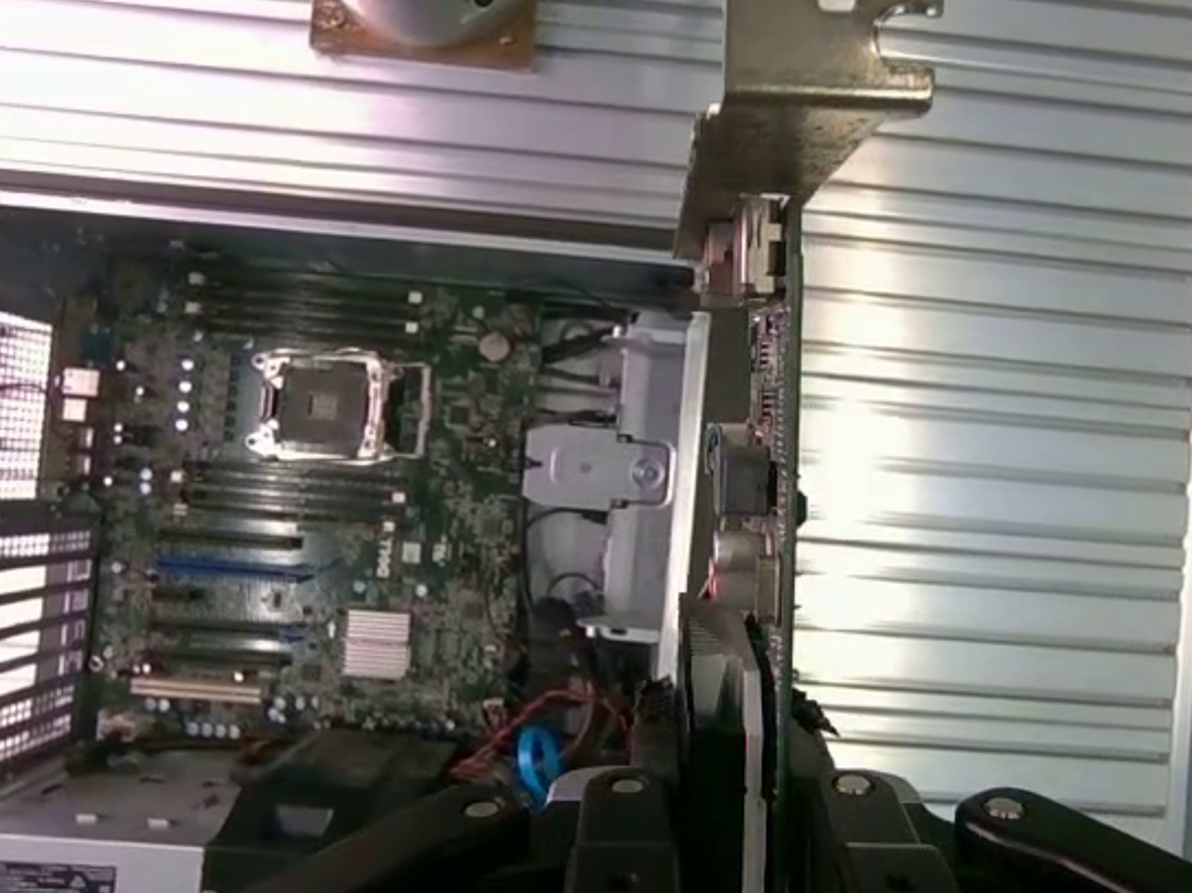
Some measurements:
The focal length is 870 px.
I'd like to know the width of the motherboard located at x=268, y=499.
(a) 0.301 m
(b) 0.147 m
a

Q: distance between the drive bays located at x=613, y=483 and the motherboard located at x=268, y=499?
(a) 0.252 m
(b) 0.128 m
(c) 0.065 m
a

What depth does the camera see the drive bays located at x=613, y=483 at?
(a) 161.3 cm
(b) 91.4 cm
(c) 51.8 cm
c

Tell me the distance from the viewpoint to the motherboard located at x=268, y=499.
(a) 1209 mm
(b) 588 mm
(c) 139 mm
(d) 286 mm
b

